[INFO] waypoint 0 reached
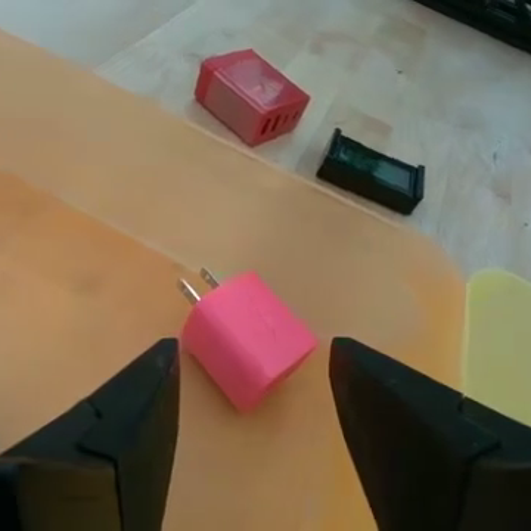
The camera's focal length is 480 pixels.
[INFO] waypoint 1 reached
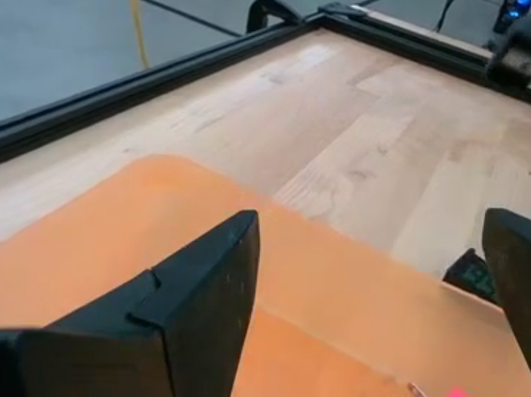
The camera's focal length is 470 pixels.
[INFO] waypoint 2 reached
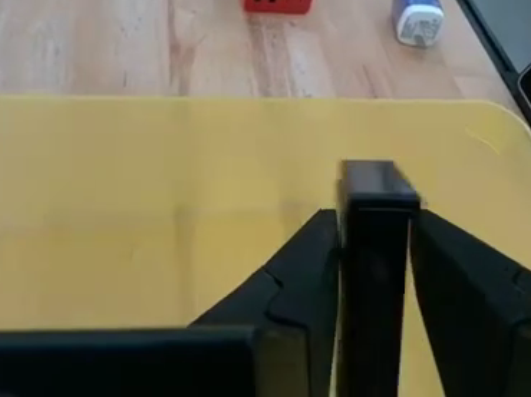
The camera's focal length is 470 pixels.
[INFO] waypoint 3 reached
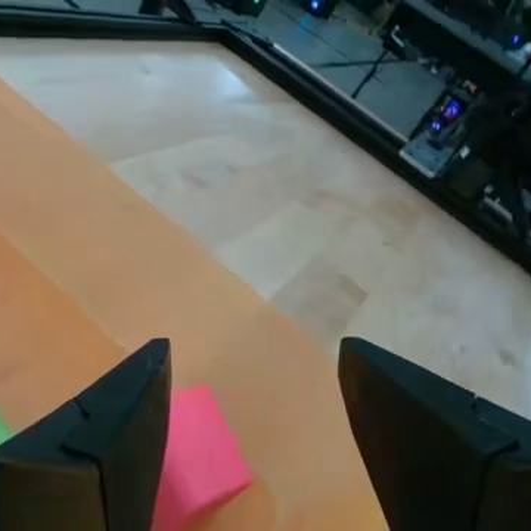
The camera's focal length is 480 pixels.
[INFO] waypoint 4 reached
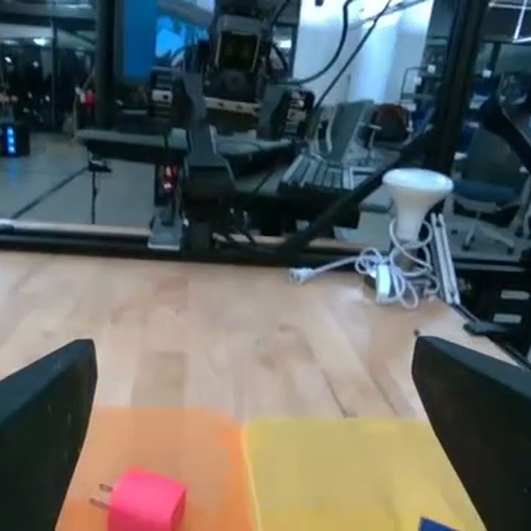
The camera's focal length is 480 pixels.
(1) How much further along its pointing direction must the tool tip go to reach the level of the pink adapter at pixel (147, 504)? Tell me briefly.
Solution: Close to 4.5 inches.
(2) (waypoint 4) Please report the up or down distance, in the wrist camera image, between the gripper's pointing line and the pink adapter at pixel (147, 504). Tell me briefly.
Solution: Around 6.5 inches down, I think.
